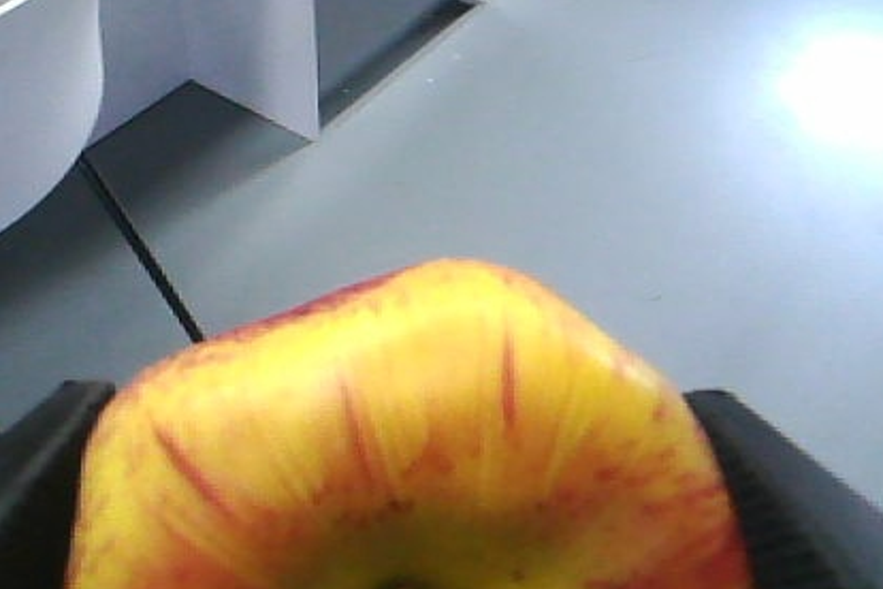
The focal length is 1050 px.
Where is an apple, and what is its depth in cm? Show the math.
Pixel: (408, 511)
Edge pixels: (79, 502), (730, 502)
Size in pixels = 730 − 79 = 651 px
Real size ≈ 5.9 cm
Depth = focal length × real size / size in pixels = 1050 × 5.9 / 651 = 9.5 cm
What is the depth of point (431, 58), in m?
2.13
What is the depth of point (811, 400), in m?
1.53
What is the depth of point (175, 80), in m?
1.98
